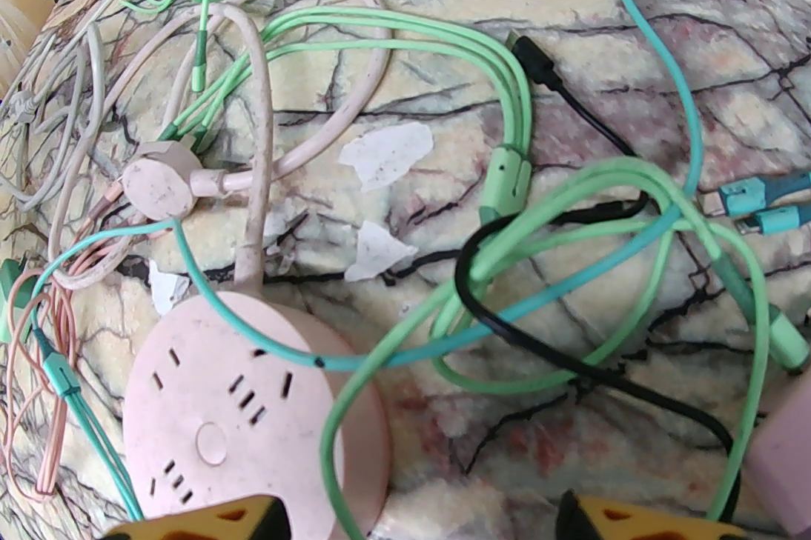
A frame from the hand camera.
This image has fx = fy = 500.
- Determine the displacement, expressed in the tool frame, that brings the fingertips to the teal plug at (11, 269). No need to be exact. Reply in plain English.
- Move the gripper 30 centimetres to the left, 5 centimetres down and 16 centimetres forward.
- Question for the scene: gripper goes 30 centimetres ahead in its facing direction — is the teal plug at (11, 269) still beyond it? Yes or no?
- no
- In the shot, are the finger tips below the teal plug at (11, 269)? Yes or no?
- Yes.
